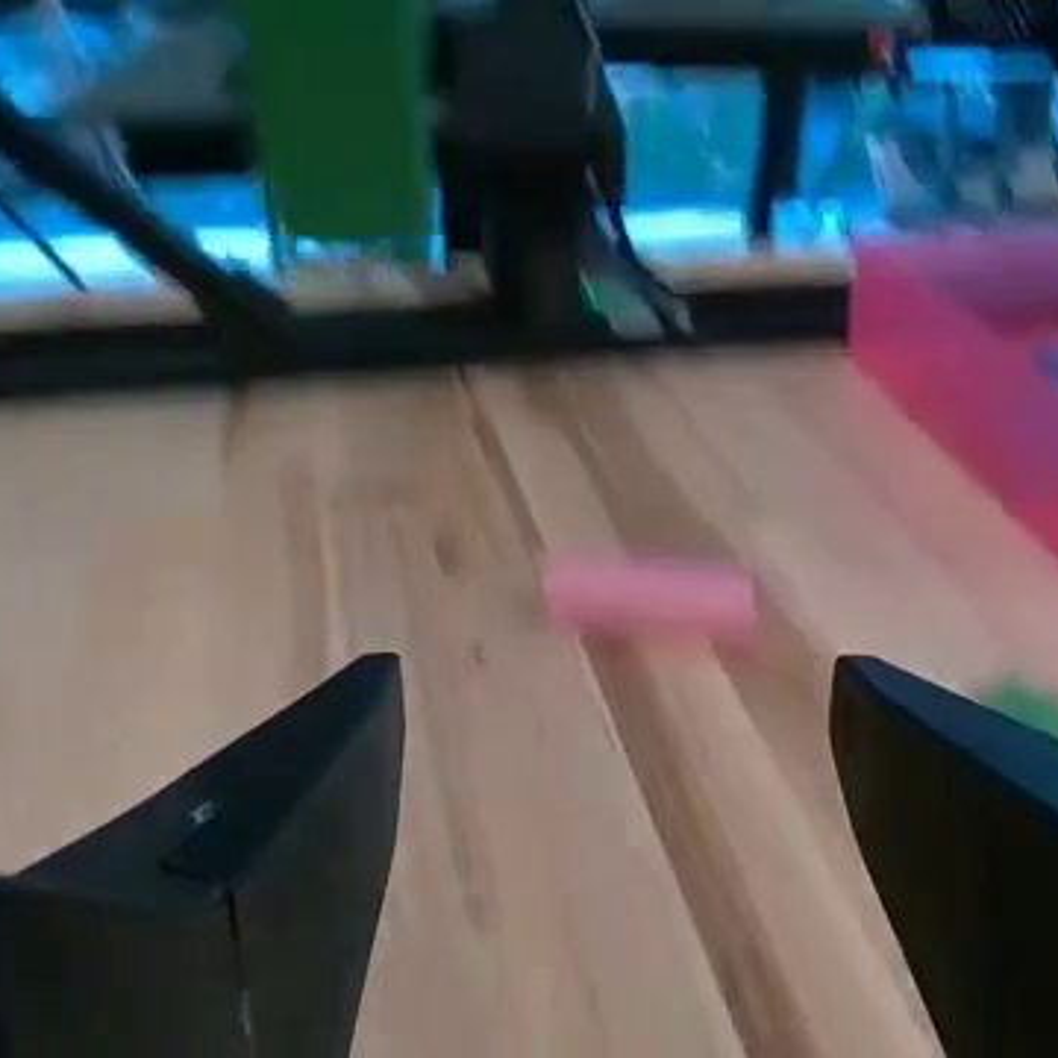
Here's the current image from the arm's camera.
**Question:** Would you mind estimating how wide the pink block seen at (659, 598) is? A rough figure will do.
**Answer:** 1 inch.

